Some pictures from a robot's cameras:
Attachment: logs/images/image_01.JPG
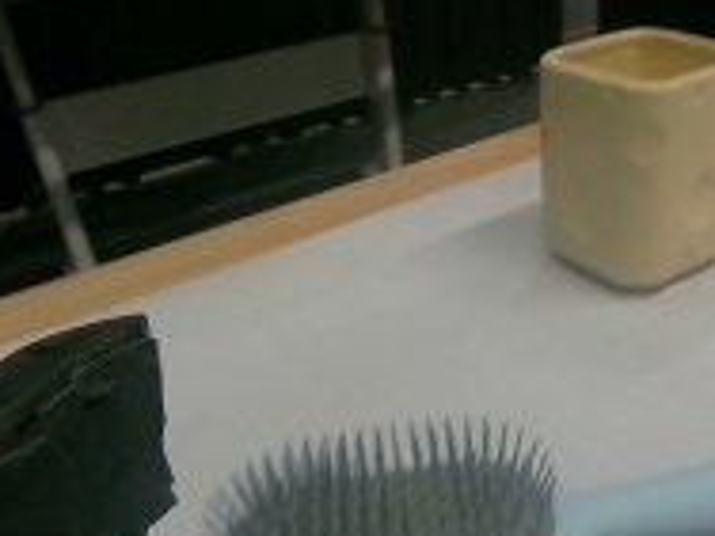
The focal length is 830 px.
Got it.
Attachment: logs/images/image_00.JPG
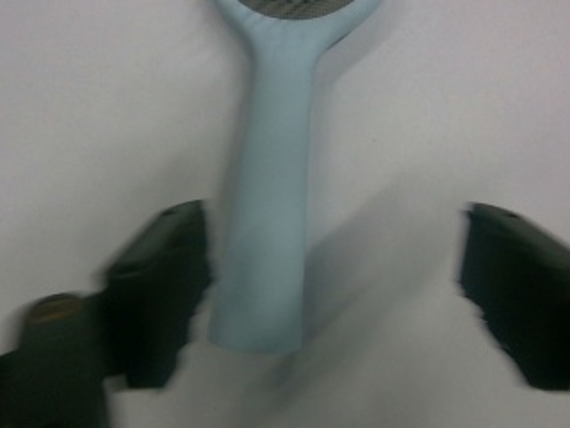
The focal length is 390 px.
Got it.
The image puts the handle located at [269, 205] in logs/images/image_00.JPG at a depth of 129 millimeters.
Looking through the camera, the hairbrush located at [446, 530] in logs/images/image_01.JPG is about 258 millimeters away.
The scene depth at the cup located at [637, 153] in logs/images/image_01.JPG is 372 millimeters.
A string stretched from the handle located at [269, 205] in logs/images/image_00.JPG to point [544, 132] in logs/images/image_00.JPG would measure 110 millimeters.
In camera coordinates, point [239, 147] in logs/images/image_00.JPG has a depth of 151 millimeters.
